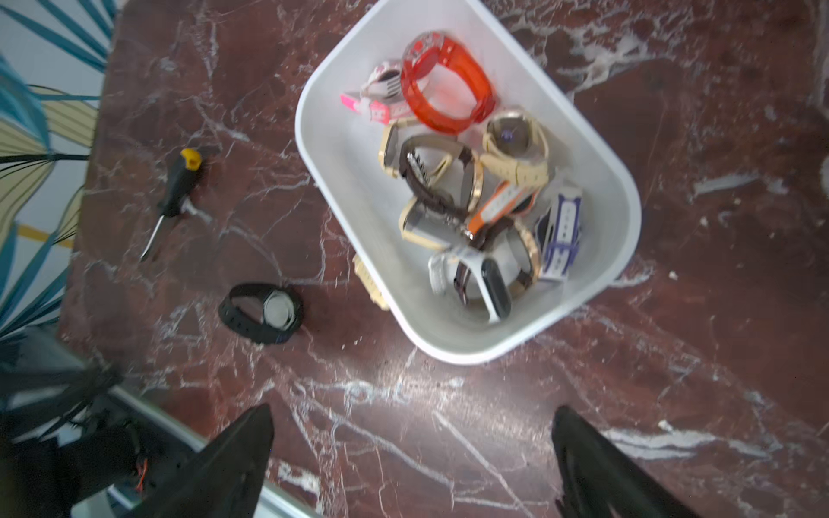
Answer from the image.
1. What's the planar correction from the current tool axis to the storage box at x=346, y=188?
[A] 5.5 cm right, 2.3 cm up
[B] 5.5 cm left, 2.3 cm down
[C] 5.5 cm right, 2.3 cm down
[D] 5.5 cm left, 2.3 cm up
[D]
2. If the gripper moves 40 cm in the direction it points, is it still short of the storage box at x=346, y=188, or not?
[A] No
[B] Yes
[A]
